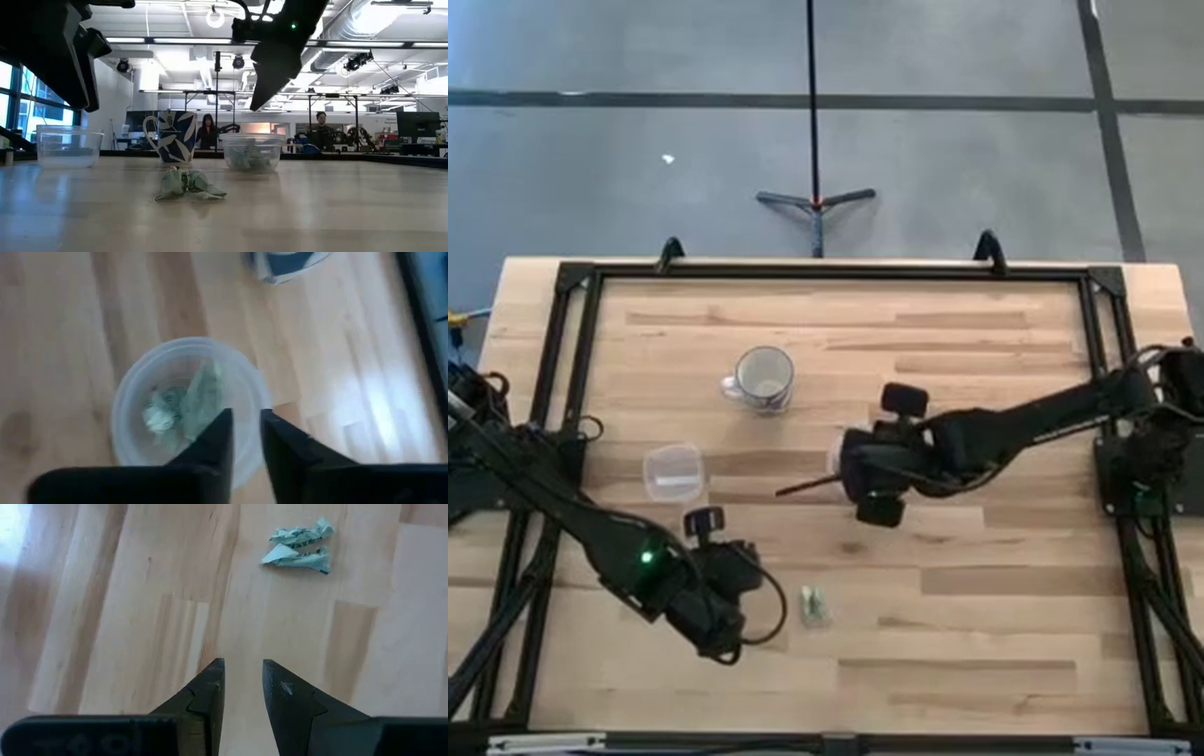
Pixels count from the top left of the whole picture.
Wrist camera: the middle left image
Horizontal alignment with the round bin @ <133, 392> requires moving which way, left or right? left
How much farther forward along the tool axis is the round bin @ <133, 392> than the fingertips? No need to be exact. 3 cm
